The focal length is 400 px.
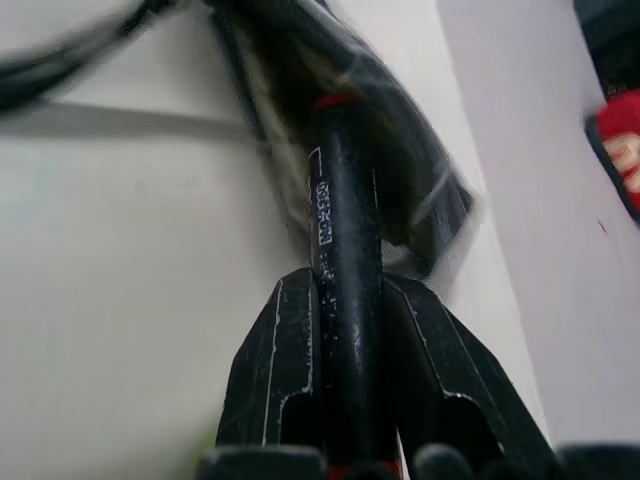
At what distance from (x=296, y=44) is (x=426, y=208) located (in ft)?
0.191

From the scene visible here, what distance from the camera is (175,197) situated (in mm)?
141

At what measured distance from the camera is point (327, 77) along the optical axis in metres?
0.107

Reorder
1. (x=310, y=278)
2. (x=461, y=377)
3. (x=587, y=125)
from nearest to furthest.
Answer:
(x=461, y=377), (x=310, y=278), (x=587, y=125)

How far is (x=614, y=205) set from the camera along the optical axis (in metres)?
0.556

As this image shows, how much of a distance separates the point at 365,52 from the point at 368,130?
0.020 meters

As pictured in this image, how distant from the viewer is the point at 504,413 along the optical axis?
5.7 centimetres

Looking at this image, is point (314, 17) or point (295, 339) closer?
point (295, 339)

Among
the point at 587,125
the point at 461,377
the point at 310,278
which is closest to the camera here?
the point at 461,377

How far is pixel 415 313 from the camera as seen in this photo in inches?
2.86

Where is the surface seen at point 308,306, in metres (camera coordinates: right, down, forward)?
(-0.001, 0.013, 0.076)

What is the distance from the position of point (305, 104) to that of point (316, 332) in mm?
74

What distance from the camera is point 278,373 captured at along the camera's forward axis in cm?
6.0

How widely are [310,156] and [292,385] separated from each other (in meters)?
0.069

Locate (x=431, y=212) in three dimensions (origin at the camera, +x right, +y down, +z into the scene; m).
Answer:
(0.034, -0.008, 0.115)

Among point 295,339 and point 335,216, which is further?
point 335,216

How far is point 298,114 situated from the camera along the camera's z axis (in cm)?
12.1

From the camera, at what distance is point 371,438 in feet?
0.237

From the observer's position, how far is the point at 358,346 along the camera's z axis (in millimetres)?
79

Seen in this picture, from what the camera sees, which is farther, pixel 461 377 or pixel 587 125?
pixel 587 125

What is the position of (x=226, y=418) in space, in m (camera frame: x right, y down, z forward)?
(-0.013, 0.026, 0.057)
